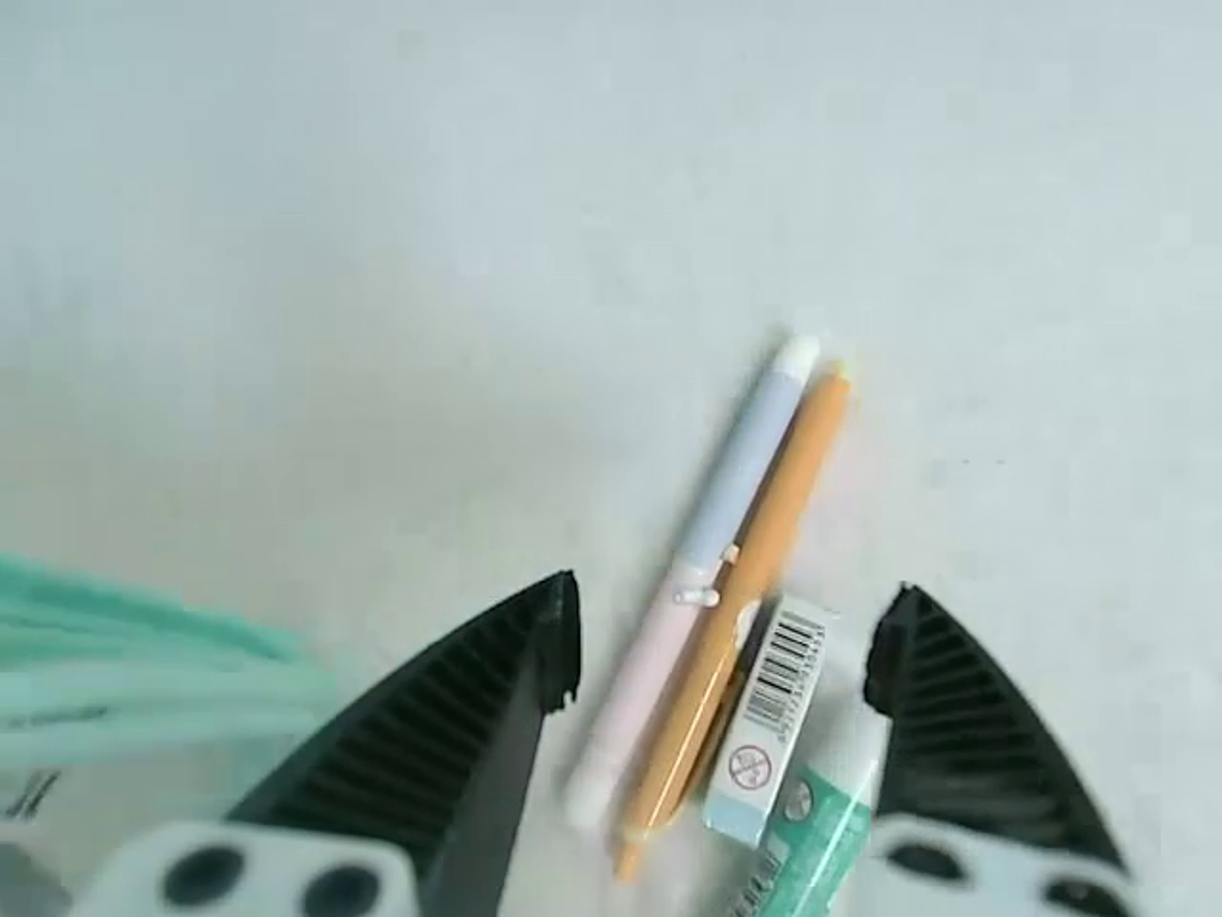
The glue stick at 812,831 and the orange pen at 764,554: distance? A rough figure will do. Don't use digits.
Three inches
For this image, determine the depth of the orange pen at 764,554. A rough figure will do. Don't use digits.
Nine inches
